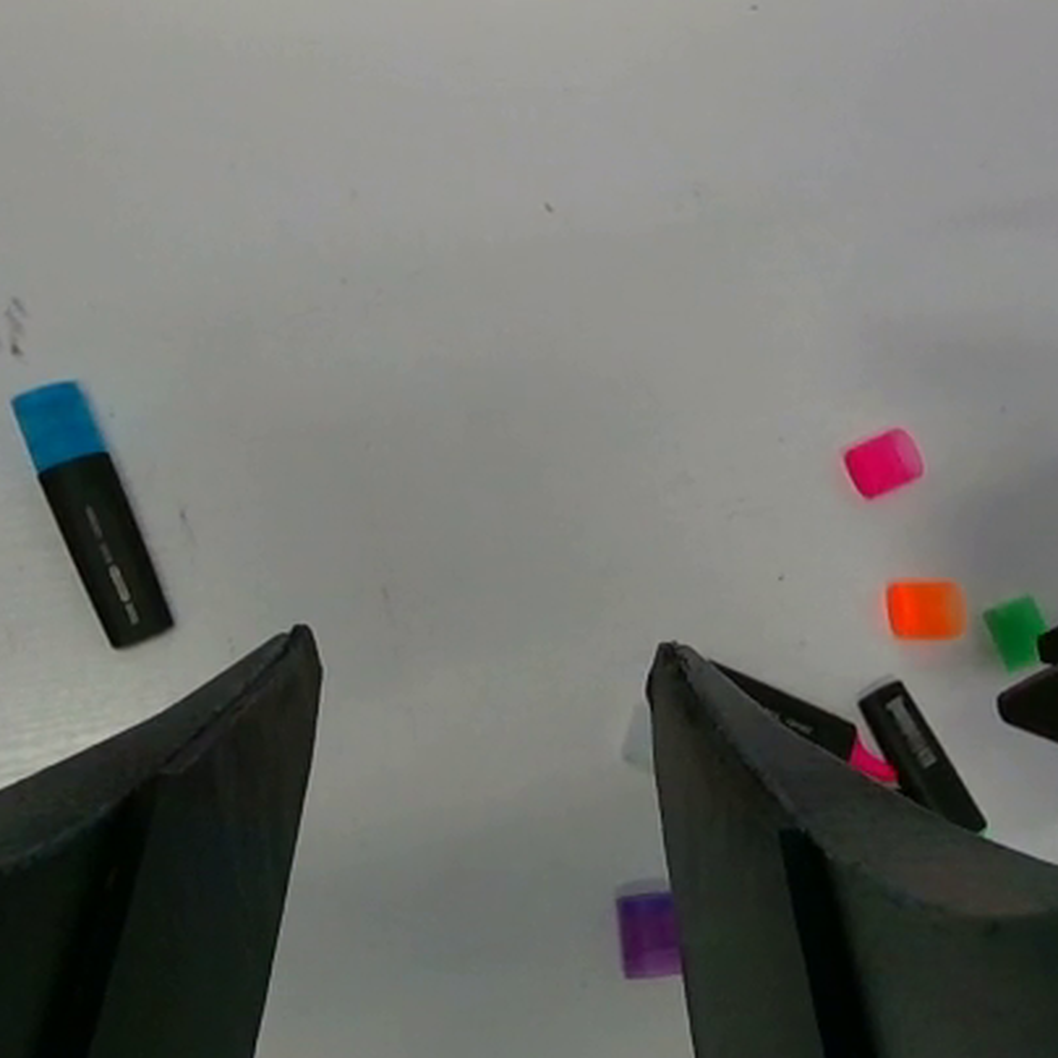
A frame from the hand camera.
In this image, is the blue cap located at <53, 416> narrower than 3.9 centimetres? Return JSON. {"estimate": true}
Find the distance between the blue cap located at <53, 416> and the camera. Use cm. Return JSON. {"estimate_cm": 39.2}
